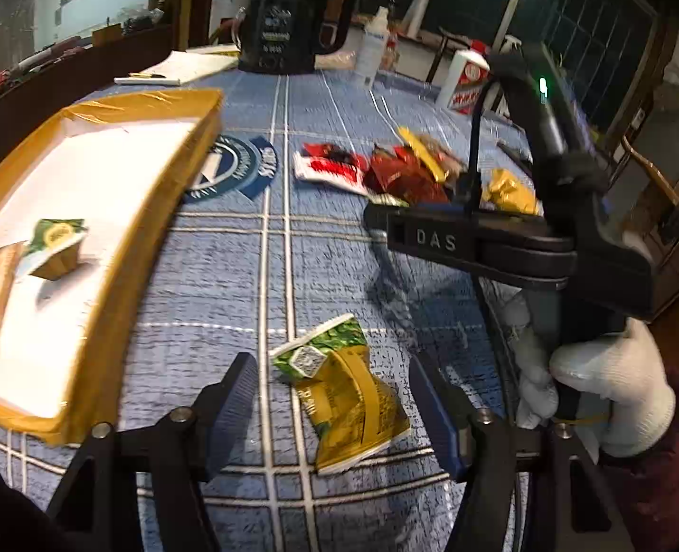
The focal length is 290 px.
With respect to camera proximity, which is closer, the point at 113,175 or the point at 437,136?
the point at 113,175

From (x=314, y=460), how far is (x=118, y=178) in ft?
0.816

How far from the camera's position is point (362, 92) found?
439 mm

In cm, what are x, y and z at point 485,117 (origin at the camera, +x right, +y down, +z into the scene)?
(32.9, -35.9, 52.9)

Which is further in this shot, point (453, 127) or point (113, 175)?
point (453, 127)

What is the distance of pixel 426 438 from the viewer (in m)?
0.124

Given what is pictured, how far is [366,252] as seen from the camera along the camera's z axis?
19.2 centimetres

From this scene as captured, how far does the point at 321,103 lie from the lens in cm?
36.1

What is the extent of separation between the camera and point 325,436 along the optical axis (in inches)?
4.22

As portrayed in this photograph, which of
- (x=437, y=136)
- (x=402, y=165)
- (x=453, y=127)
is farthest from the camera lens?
(x=453, y=127)

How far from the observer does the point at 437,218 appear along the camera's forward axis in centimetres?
11.2

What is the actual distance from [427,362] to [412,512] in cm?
7.5

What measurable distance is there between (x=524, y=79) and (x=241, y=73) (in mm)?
512

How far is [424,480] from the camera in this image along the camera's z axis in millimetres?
109

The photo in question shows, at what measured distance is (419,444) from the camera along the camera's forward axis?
12.1 cm

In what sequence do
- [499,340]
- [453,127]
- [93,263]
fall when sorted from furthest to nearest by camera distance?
1. [453,127]
2. [499,340]
3. [93,263]

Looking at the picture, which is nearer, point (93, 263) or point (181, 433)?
point (181, 433)

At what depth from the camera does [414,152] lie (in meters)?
0.248

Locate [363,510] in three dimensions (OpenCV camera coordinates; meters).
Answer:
(0.011, 0.101, 0.096)

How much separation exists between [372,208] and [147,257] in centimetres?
14.2

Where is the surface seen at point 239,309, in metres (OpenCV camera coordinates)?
(-0.052, 0.017, 0.144)

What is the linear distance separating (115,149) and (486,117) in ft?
2.233

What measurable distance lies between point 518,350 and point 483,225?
3.03 inches
